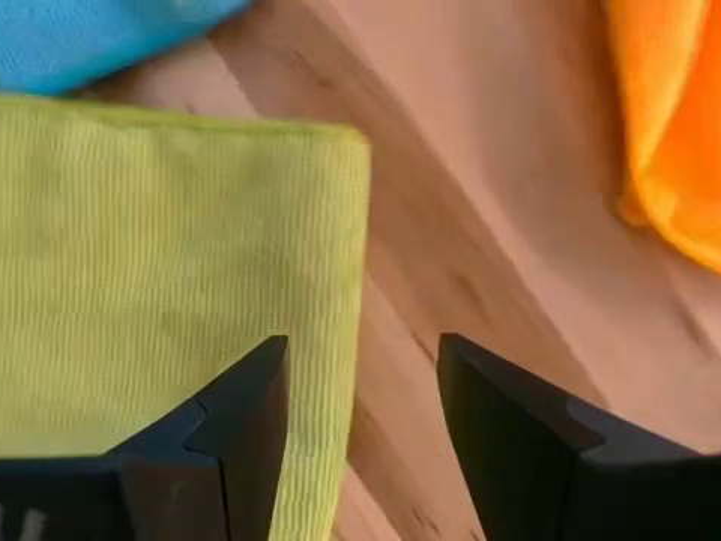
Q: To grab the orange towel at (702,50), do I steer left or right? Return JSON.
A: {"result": "right"}
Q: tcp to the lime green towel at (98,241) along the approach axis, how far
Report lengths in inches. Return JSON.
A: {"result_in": 1.9}
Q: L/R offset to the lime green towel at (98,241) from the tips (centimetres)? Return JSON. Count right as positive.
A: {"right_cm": -7.8}
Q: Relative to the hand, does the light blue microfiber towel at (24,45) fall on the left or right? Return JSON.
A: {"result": "left"}
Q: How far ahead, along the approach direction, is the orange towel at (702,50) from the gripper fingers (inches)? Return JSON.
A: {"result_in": 3.0}
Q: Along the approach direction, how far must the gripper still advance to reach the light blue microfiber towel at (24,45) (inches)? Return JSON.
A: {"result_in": 2.7}
